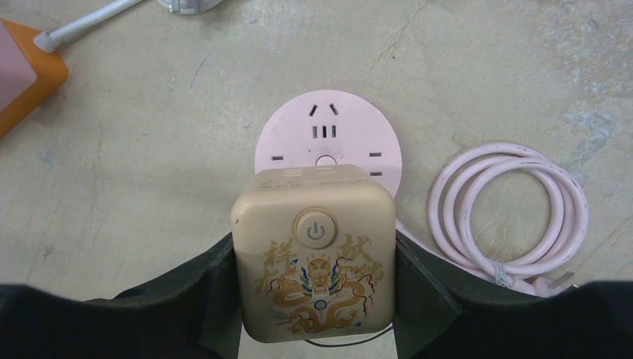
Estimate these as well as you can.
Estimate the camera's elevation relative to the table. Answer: 9.7 in.
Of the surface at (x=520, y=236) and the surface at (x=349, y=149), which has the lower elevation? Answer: The surface at (x=520, y=236).
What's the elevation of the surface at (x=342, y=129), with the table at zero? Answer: 1.1 in.
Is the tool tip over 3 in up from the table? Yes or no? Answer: Yes.
